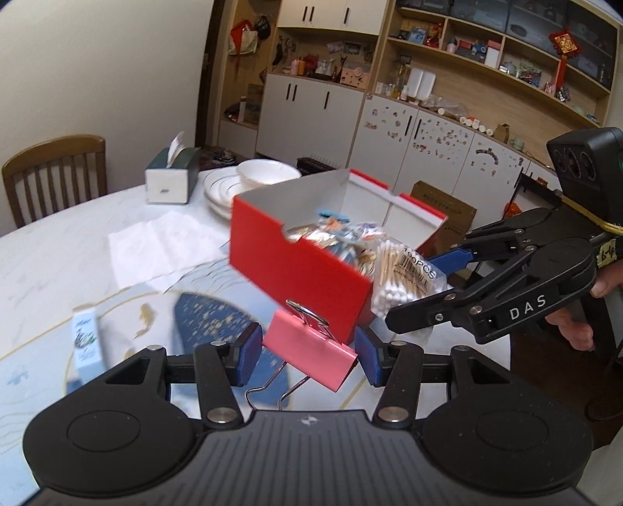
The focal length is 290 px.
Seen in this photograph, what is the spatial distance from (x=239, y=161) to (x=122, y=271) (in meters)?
2.72

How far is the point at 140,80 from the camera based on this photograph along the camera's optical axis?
86.0 centimetres

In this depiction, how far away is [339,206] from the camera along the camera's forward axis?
1.871 feet

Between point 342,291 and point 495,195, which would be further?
point 495,195

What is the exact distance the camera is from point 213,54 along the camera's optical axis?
93.41 inches

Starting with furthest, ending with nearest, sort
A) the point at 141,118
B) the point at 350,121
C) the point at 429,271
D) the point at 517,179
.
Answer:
the point at 350,121 → the point at 517,179 → the point at 141,118 → the point at 429,271

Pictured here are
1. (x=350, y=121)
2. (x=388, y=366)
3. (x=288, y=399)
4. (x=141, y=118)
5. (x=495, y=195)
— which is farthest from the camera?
(x=350, y=121)

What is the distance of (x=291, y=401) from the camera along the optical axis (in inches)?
10.24

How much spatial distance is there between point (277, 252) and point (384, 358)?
0.24 meters

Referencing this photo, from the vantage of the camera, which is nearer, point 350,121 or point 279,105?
point 350,121

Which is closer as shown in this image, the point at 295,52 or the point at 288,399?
the point at 288,399

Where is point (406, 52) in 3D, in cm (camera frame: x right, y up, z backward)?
(75.2, 159.2, -173.0)

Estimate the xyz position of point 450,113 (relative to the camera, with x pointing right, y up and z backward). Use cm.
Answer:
(94.8, 97.8, -160.5)

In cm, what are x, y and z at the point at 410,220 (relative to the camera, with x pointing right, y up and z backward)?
(17.9, 7.0, -49.0)

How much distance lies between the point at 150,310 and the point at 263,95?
2.57m

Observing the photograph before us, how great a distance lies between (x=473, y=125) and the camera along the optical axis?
152.6 cm

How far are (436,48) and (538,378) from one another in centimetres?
219.2

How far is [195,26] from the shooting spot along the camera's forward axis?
0.88 m

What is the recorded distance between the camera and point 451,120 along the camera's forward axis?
156.0 cm

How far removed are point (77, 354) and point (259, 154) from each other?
8.859ft

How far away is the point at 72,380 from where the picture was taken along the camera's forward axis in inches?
8.07

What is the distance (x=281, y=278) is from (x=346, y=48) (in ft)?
8.25

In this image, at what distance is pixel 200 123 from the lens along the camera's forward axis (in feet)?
9.15
